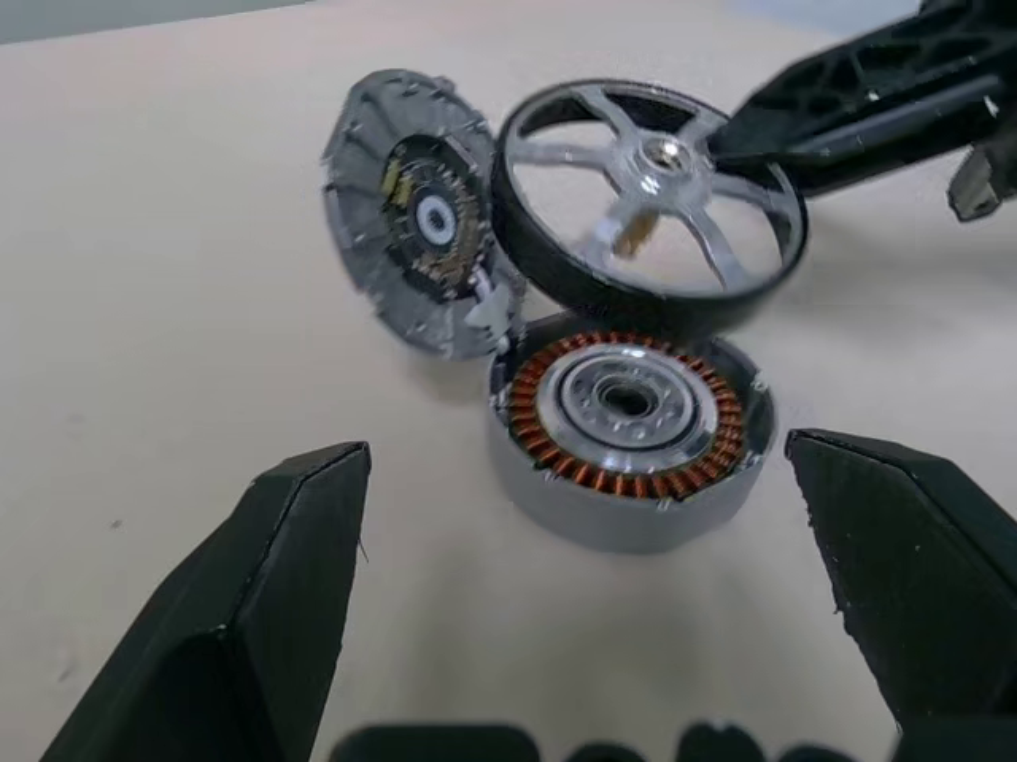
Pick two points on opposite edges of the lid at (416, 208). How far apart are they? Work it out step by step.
Real size ~ 8.0 cm
Opposite edges: (386, 70), (450, 358)
Size in the image = sqrt((450 - 386)**2 + (358 - 70)**2) = 295 px
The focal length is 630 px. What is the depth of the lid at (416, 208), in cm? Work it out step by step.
Distance from the camera = focal length * real size / size in the image = 630 * 8.0 / 295 = 17.1 cm
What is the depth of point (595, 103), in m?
0.168
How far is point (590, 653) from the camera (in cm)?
14.8
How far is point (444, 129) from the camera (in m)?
0.186
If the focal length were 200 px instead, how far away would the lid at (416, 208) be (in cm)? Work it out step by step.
Distance from the camera = focal length * real size / size in the image = 200 * 8.0 / 295 = 5.4 cm
